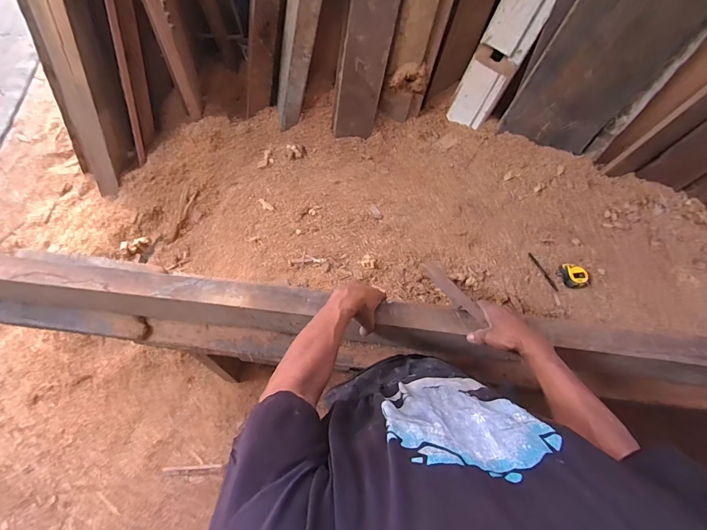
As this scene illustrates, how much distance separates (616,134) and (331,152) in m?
0.892

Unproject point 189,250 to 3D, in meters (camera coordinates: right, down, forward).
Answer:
(-0.631, -0.054, 1.374)

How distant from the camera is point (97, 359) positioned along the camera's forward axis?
1402 mm

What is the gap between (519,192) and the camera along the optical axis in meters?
1.139

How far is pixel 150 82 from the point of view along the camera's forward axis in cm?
123.5

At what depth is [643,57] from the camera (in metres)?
0.921

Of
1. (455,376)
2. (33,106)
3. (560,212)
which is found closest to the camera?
(455,376)

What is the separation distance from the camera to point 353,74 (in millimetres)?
1075

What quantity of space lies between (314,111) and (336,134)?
0.109m

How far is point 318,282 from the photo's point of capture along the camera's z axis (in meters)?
1.075

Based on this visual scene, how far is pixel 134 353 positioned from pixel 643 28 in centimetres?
187.8

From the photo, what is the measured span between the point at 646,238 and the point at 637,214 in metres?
0.083

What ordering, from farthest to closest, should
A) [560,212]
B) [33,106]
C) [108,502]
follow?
1. [33,106]
2. [108,502]
3. [560,212]

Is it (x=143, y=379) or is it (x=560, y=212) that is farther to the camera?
(x=143, y=379)

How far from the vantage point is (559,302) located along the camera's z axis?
3.431ft

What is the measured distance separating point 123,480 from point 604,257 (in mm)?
1826

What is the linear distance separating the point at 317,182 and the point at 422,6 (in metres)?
0.588

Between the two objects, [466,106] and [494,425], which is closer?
[494,425]

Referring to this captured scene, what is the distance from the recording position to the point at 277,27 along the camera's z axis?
3.522 ft

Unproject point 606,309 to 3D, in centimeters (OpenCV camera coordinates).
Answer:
(72.8, 12.7, 102.5)

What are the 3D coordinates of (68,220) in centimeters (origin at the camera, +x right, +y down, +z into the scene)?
(-129.9, -20.4, 162.3)

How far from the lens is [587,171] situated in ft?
3.768
